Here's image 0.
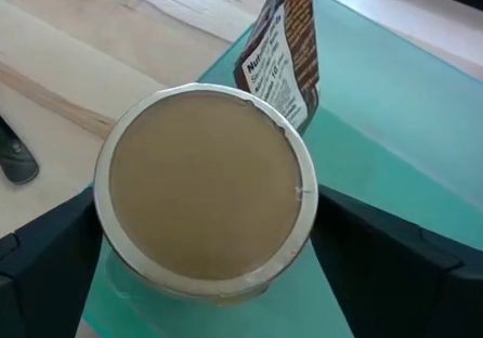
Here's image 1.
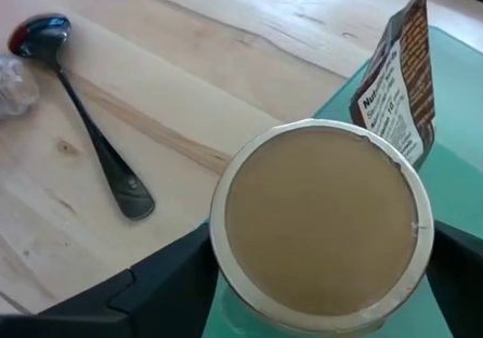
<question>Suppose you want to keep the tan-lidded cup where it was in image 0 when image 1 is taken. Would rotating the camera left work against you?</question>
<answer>Yes.</answer>
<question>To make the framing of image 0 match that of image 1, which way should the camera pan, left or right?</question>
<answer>Left.</answer>
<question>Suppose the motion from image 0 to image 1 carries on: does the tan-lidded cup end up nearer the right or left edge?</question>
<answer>Right.</answer>
